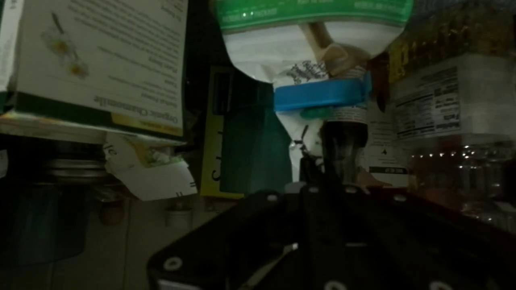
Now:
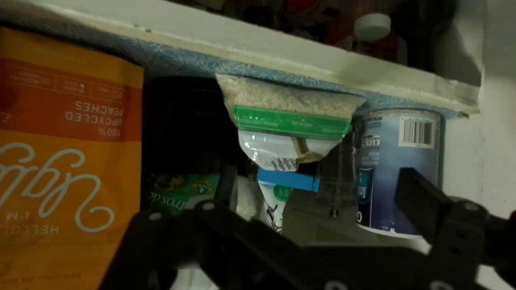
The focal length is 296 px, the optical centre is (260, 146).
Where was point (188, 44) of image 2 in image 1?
out of view
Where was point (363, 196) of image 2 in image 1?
out of view
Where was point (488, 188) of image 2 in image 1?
out of view
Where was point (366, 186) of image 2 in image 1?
out of view
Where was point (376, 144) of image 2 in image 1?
out of view
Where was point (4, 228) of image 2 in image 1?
out of view
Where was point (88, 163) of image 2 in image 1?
out of view
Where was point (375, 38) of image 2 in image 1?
out of view
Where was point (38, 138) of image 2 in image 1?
out of view
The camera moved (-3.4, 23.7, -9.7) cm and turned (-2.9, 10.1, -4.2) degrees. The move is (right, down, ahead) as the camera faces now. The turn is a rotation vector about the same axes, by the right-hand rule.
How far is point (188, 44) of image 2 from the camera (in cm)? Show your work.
In image 1: out of view, so can't triangulate
Depth by eye: about 19.2 cm
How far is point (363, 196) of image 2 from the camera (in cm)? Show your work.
In image 1: out of view, so can't triangulate
Depth by eye: about 35.5 cm
